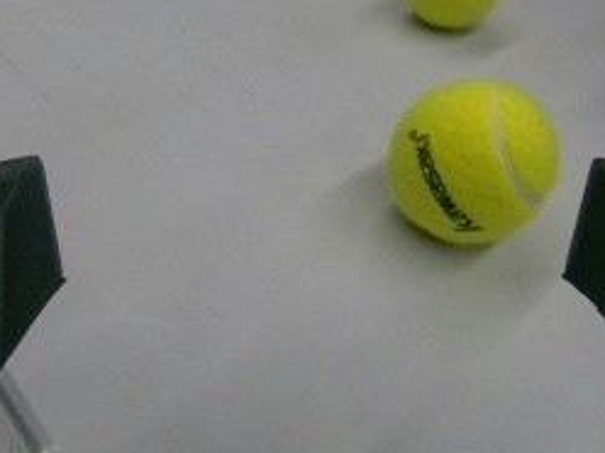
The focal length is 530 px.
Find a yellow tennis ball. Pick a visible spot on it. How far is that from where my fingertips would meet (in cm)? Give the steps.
Where the fingertips would meet: pixel (338, 240), depth ≈ 11.2 cm
Yellow tennis ball: pixel (474, 149), depth ≈ 19.5 cm
Ahead = object depth − fingertip depth = 19.5 − 11.2 = 8.3 cm
Right of the fingertips ≈ 5.8 cm
Down from the fingertips ≈ -2.8 cm
Straight-line distance = √(ahead² + right² + down²) = √(8.3² + 5.8² + (-2.8)²) = 10.5 cm
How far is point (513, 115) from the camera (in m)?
0.20
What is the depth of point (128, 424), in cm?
16.5
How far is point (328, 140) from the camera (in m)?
0.28
